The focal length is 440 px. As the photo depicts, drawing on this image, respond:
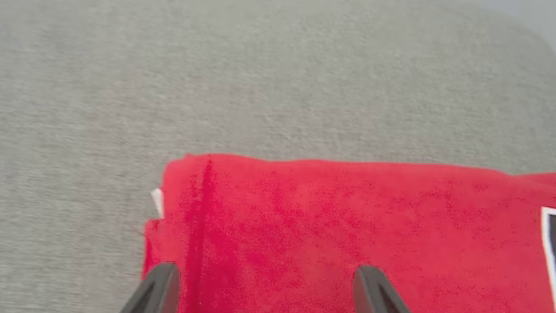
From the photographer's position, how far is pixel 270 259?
15.4cm

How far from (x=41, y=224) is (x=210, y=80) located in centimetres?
12.8

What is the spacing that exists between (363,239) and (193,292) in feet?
0.20

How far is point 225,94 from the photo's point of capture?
268mm

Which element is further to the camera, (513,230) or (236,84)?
(236,84)

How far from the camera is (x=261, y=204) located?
0.542 feet

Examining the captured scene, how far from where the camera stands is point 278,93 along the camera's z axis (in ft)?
0.90

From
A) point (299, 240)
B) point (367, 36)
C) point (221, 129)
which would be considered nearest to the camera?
point (299, 240)

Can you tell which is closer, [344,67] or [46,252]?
[46,252]

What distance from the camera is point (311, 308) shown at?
147 mm

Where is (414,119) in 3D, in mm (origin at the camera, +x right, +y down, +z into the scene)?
(82, -22, 273)

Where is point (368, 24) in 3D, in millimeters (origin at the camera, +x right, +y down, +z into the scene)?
(66, -96, 337)

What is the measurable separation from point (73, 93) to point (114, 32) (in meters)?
0.06

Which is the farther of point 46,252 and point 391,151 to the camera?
point 391,151

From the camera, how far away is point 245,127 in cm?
25.3

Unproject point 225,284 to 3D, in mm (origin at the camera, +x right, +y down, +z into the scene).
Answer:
(-18, 45, 150)

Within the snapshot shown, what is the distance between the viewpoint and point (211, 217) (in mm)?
163

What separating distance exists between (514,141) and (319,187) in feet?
0.56

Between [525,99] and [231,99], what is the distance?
20.0 cm

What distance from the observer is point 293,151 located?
246 millimetres

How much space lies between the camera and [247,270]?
153mm

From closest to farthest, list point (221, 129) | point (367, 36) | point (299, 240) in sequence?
point (299, 240)
point (221, 129)
point (367, 36)

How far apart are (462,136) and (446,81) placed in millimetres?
51
